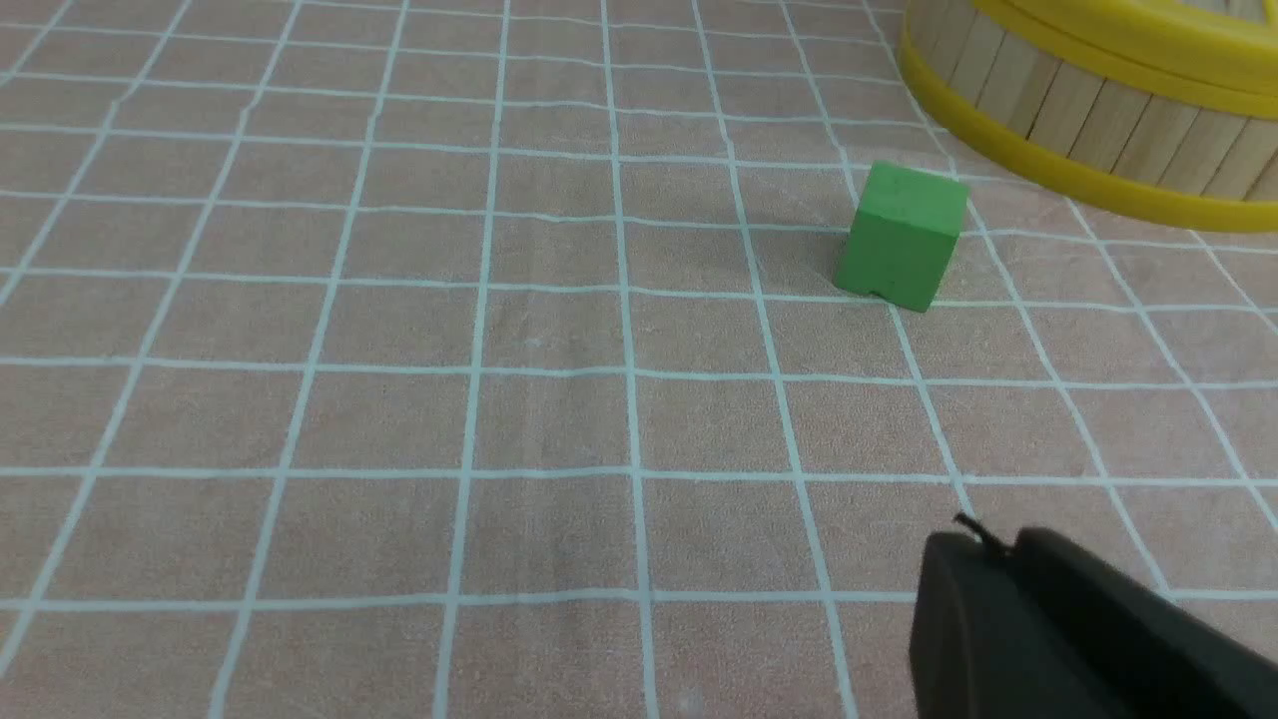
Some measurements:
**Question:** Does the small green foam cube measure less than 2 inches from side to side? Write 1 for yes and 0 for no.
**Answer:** 1

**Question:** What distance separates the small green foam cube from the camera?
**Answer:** About 12.2 inches.

